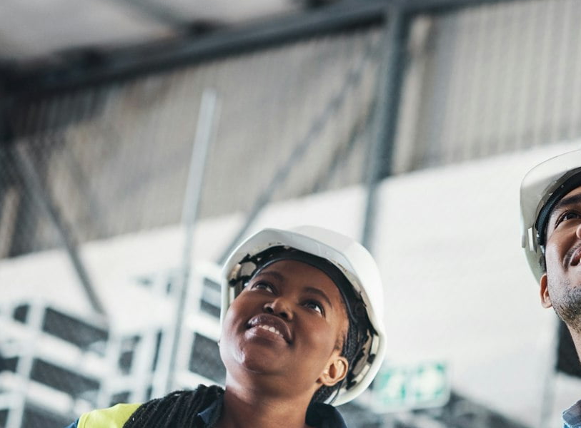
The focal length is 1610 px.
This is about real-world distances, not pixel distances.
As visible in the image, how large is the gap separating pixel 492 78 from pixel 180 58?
3.02 metres

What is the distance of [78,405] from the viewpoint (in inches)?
337

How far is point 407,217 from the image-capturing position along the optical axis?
10492 millimetres

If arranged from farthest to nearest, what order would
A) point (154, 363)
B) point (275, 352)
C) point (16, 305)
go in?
point (16, 305) → point (154, 363) → point (275, 352)

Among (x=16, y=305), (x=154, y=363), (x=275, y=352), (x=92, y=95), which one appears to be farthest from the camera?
(x=92, y=95)

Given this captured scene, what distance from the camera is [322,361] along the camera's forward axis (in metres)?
2.72

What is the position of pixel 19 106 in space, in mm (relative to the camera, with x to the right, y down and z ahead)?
(-2316, -920, 14029)

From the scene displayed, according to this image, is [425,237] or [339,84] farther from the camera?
[339,84]

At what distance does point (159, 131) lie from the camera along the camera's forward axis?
12882 mm

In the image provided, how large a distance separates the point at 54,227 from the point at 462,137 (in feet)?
12.1

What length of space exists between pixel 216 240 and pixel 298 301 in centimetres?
908

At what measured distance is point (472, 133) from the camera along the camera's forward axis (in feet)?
35.9

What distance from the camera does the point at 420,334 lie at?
9.73 metres

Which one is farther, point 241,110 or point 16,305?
point 241,110

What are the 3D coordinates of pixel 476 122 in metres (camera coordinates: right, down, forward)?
(1.27, -0.63, 10.97)

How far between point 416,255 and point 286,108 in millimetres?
2428

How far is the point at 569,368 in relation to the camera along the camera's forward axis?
2584 millimetres

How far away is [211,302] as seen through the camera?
706 centimetres

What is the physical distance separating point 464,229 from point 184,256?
3.55 meters

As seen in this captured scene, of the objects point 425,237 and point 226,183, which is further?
point 226,183

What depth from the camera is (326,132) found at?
11.7 m

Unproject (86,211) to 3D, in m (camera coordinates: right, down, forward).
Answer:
(-1.62, -0.02, 12.91)

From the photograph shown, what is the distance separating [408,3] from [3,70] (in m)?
4.11
